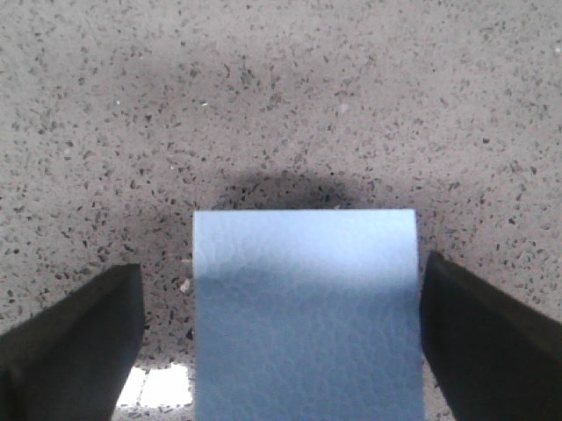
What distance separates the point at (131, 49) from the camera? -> 18.0 cm
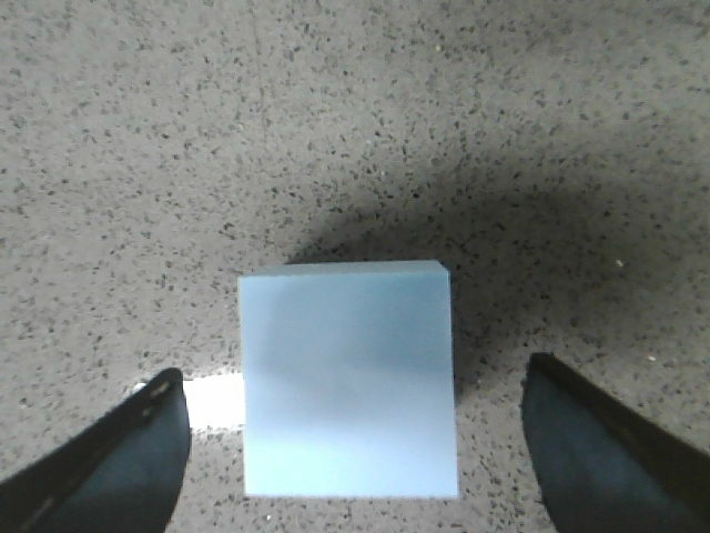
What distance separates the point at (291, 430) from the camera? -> 15.5 cm
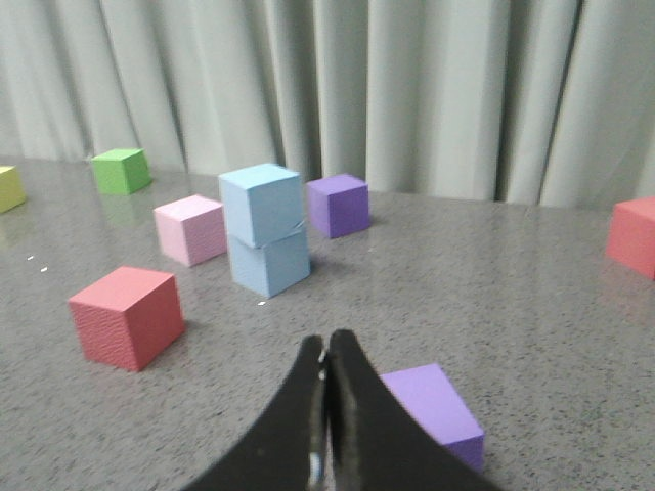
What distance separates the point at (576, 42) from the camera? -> 61.4 cm
